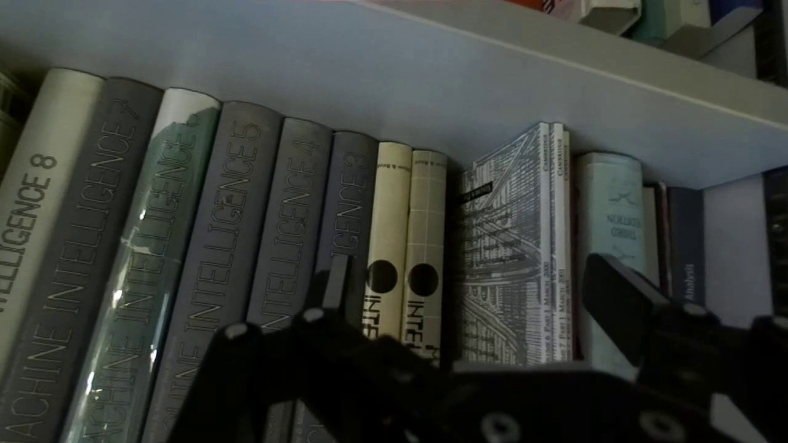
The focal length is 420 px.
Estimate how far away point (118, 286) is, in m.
0.26
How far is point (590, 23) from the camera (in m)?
0.31
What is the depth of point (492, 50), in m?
0.20
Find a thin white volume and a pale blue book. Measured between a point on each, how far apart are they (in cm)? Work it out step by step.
Thin white volume: at (381, 317), depth ≈ 29.1 cm
Pale blue book: at (608, 171), depth ≈ 27.2 cm
Difference across the image ≈ 17.7 cm
Depth difference = 29.1 − 27.2 = 1.9 cm
Total distance = √(difference across the image² + depth difference²) = √(17.7² + 1.9²) = 17.8 cm
